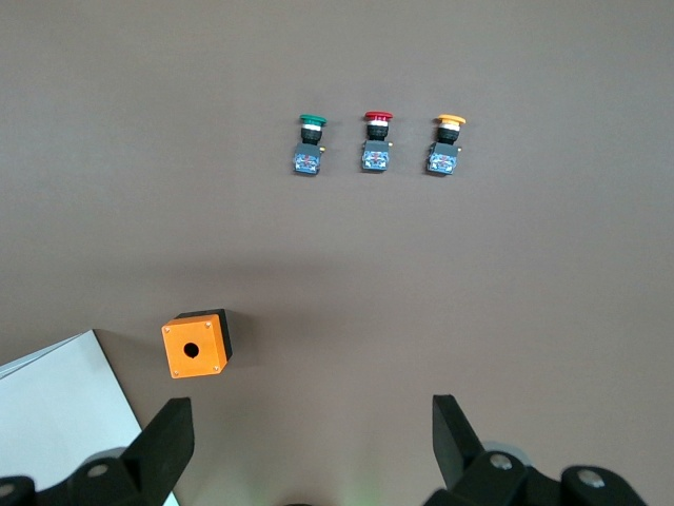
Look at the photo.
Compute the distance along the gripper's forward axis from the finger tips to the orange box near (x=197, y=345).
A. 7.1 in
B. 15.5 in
B
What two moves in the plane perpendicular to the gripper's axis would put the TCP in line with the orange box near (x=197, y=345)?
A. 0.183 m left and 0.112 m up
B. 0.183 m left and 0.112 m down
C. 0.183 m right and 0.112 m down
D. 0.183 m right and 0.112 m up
B
